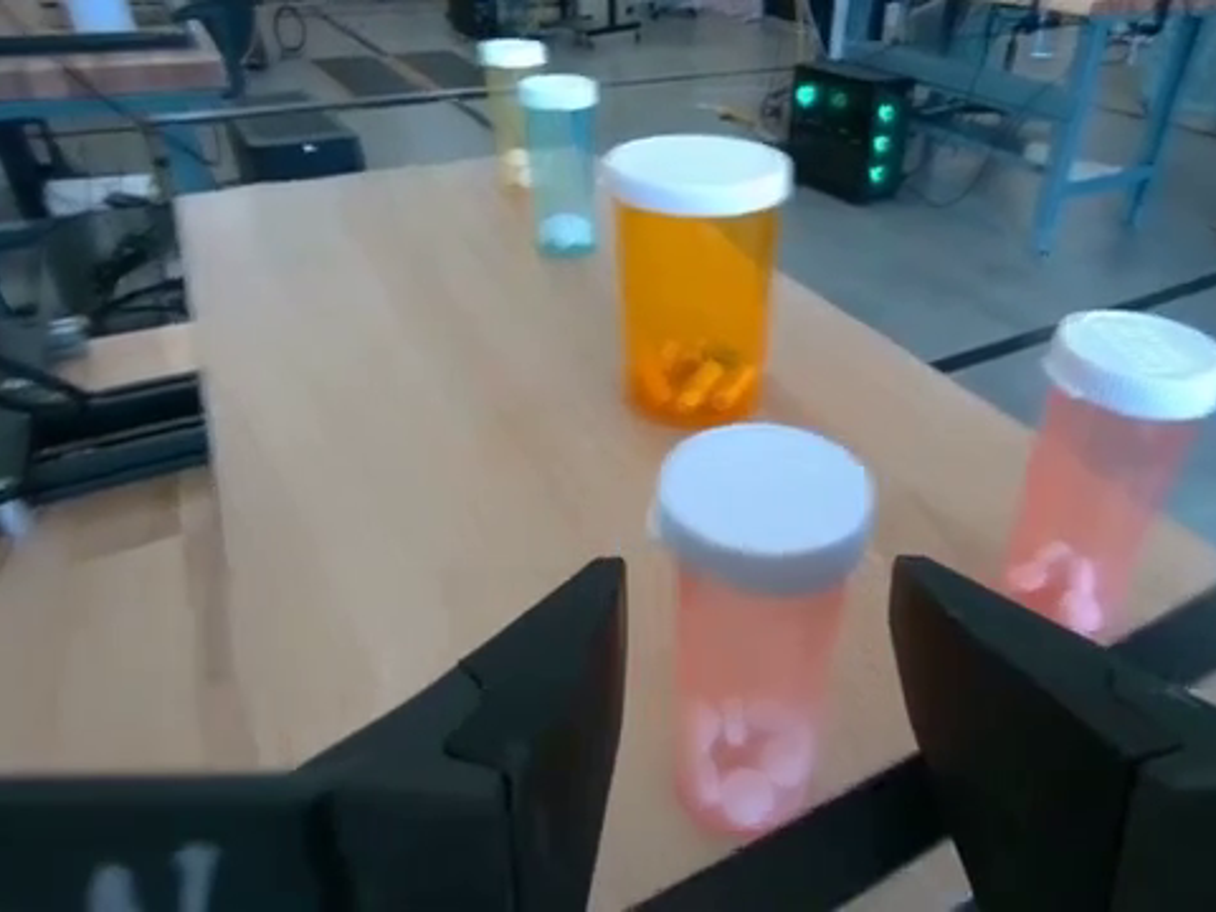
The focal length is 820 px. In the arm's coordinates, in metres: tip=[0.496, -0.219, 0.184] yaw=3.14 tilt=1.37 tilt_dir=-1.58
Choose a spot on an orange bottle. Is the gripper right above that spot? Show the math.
Orange bottle: pixel (700, 274)
Where the gripper would land: (776, 585)
Gap right in the picture ≈ -0.010 m
Gap up in the picture ≈ 0.114 m
Picture right, in the arm's axes = (cos(yaw), sin(yaw)) = (cos(3.14), sin(3.14)) = (-1.000, 0.002)
Picture up, in the arm's axes = (-sin(yaw), cos(yaw)) = (-0.002, -1.000)
Move = gap right · picture right + gap up · picture up = -0.010 · (-1.000, 0.002) + 0.114 · (-0.002, -1.000) = (0.010, -0.114) m
Goal = tip + move = (0.496, -0.219) + (0.010, -0.114) = (0.506, -0.333) m
Length of the move = √(0.010² + (-0.114)²) = 0.114 m
Lined up (within 0.02 m)? 0.114 ≥ 0.02, so no
